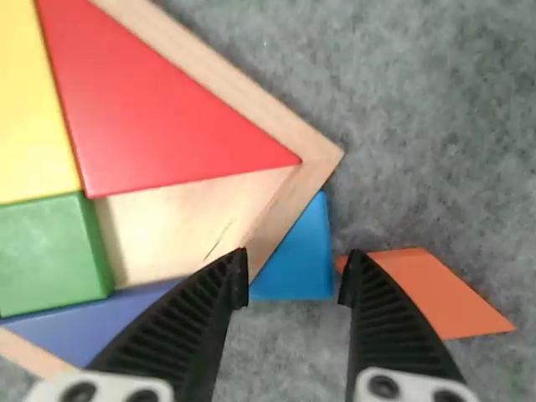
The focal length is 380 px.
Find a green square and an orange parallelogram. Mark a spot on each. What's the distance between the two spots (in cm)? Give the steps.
Green square: at (52, 253), depth ≈ 12.2 cm
Orange parallelogram: at (426, 289), depth ≈ 13.5 cm
Gap across the image ≈ 12.6 cm
Depth gap = 13.5 - 12.2 = 1.3 cm
Straight-line distance = √(gap across the image² + depth gap²) = √(12.6² + 1.3²) = 12.7 cm
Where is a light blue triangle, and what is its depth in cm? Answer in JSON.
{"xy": [297, 255], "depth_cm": 13.1}
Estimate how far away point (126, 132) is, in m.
0.118
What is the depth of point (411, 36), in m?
0.129
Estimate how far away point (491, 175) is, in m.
0.138
